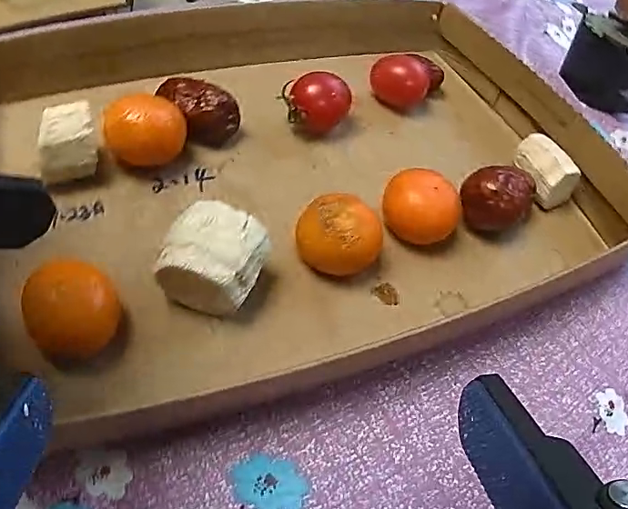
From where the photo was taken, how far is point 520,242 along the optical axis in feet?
0.840

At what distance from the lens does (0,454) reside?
3.11 inches

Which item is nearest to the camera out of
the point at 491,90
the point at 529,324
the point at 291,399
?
the point at 291,399

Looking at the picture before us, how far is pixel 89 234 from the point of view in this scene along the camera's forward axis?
21.3 centimetres

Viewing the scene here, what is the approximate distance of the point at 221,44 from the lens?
296mm

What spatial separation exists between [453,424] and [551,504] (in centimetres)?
12.2

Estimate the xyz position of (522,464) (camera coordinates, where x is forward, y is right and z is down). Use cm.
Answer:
(8.5, 3.6, 3.5)

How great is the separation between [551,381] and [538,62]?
0.262 metres

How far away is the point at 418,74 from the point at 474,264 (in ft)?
0.367

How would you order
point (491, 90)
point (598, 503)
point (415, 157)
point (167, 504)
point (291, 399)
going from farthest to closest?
point (491, 90) > point (415, 157) > point (291, 399) > point (167, 504) > point (598, 503)

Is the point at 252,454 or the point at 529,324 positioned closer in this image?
the point at 252,454

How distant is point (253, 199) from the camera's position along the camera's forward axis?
23.9 cm

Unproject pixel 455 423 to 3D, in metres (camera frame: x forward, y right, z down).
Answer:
(0.195, 0.053, 0.062)

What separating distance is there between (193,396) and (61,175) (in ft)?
0.416

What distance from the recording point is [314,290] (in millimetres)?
217

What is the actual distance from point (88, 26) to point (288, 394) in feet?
0.687

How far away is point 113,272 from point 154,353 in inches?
1.51

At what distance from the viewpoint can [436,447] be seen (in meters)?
0.187

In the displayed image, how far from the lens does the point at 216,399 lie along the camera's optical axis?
0.154 m

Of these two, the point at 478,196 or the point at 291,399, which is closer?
the point at 291,399

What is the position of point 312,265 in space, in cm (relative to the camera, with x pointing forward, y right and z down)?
(21.5, 0.0, 0.4)

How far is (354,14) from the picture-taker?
322mm

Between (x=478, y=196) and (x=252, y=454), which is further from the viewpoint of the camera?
(x=478, y=196)
